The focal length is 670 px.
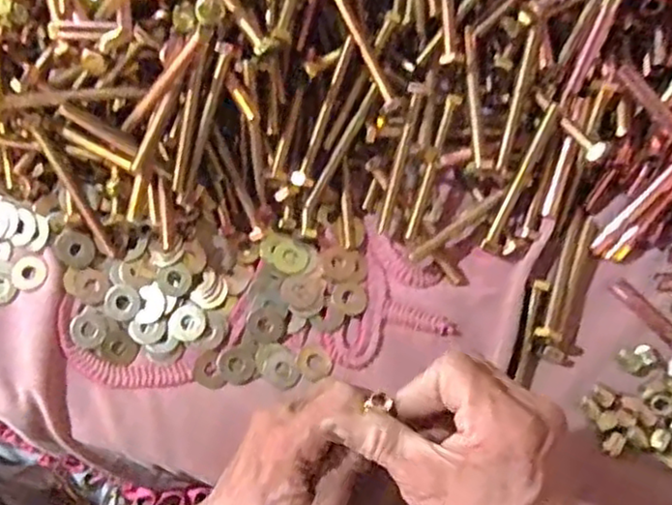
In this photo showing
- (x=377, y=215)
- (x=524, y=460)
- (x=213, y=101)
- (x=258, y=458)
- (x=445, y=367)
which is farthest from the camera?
(x=377, y=215)

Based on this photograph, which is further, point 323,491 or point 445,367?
point 323,491

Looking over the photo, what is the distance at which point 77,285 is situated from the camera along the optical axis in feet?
1.463

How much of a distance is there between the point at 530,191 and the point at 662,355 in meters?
0.141

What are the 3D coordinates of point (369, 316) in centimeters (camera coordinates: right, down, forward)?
(2.0, 4.6, 47.3)

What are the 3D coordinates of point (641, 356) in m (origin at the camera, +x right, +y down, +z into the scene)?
(0.202, 0.072, 0.492)

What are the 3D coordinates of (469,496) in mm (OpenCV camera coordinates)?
(58, 112, 313)

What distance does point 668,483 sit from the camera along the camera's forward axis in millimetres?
466

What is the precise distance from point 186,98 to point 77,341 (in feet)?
0.588

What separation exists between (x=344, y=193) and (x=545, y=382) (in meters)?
0.189

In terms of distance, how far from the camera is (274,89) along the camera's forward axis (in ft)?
1.516

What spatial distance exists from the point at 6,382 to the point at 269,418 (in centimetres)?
18.8

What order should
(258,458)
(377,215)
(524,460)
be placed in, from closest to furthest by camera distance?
1. (524,460)
2. (258,458)
3. (377,215)

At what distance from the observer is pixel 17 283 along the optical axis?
0.442 m

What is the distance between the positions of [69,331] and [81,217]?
0.079 m

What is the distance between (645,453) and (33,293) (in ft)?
1.392

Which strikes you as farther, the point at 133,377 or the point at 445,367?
the point at 133,377

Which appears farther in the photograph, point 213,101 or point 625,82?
point 625,82

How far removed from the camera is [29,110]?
0.411 metres

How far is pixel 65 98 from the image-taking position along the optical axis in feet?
1.373

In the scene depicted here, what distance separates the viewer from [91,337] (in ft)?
1.437

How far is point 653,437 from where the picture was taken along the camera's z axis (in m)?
0.474

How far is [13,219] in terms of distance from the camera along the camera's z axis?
0.451m
